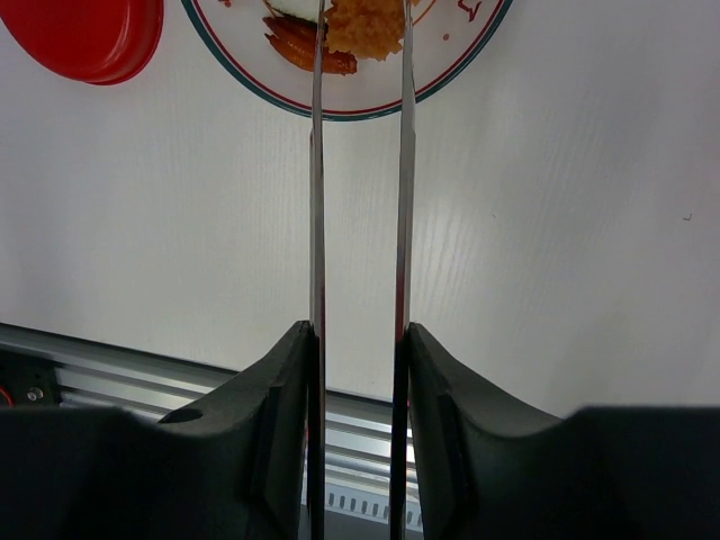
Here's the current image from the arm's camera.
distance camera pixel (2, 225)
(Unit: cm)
37.2 centimetres.
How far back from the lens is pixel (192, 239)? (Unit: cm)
34.5 centimetres.
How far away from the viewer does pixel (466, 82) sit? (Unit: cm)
26.5 centimetres.
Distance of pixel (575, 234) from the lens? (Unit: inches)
11.5 inches.
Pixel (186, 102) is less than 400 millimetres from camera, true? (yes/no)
Yes.
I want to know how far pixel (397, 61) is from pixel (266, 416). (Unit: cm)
23.9 centimetres.
